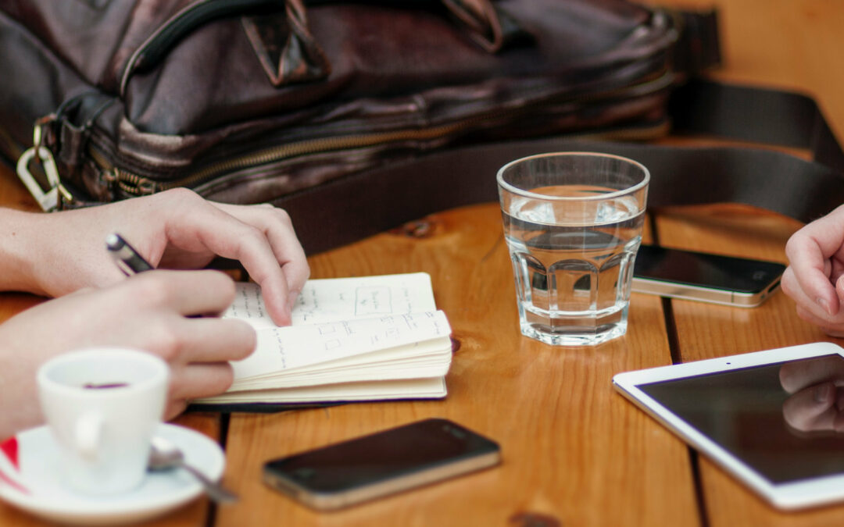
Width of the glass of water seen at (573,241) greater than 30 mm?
yes
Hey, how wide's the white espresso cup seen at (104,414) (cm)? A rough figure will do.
6 cm
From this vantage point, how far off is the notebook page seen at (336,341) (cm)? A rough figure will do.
67 cm
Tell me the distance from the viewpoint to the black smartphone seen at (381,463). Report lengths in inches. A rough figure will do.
24 in
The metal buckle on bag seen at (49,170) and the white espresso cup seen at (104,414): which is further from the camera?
the metal buckle on bag
